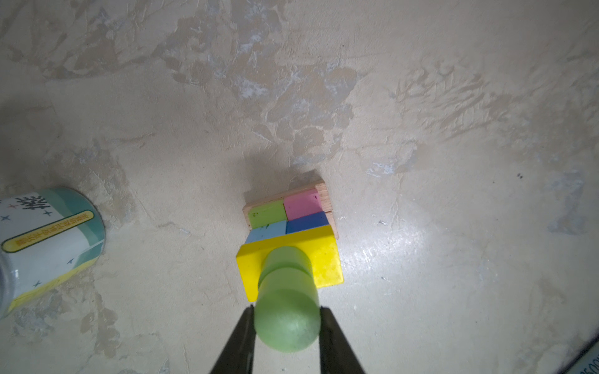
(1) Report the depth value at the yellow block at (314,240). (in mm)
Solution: 122 millimetres.
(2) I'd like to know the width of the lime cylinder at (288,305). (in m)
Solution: 0.027 metres.
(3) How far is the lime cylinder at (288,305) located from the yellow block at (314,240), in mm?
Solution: 41 millimetres.
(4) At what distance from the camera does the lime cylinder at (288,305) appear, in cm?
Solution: 8.8 centimetres.
